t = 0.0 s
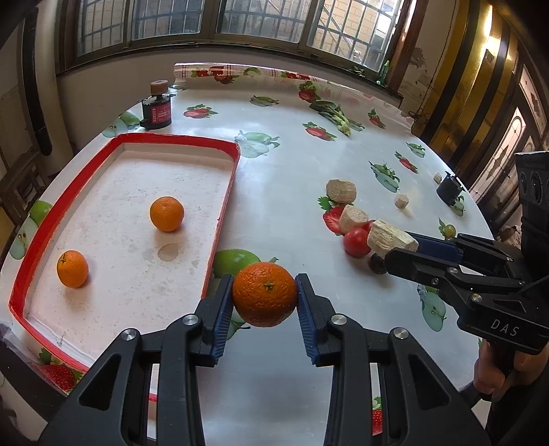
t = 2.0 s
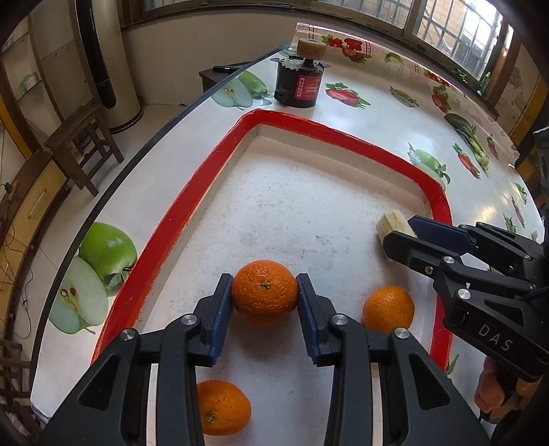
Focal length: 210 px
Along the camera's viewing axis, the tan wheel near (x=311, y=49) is seventeen centimetres out.
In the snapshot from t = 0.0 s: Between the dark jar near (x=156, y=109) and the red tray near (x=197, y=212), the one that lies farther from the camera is the dark jar.
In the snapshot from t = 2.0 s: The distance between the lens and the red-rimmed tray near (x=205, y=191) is fifteen centimetres.
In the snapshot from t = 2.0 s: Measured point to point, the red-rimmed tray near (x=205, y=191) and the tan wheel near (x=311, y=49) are twenty centimetres apart.
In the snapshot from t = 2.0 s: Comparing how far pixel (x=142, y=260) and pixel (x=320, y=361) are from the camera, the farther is pixel (x=142, y=260).
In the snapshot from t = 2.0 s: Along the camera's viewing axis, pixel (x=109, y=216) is twelve centimetres out.
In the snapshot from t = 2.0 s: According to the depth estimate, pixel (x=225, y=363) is ten centimetres from the camera.
